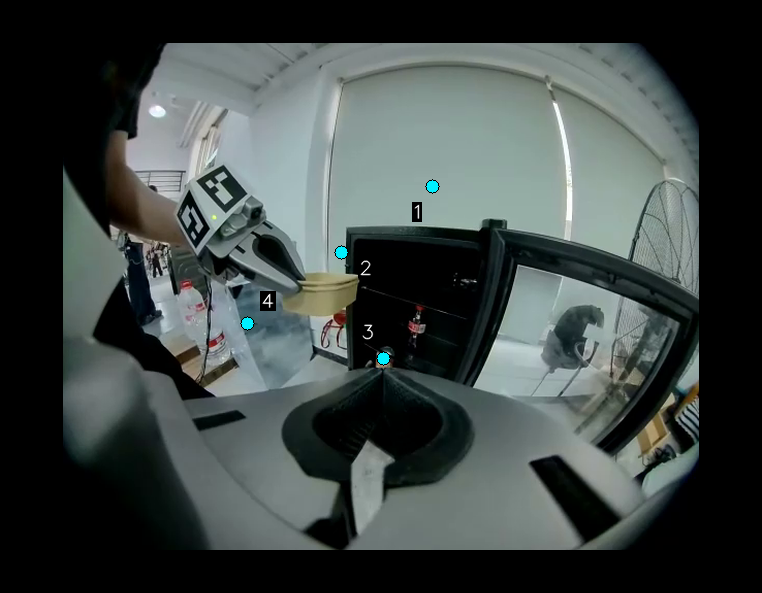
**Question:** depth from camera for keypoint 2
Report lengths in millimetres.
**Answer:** 1231 millimeters

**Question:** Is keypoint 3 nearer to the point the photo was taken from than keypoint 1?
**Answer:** yes

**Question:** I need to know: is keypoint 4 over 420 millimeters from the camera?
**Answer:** yes

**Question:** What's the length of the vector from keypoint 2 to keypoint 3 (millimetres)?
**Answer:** 970 millimeters

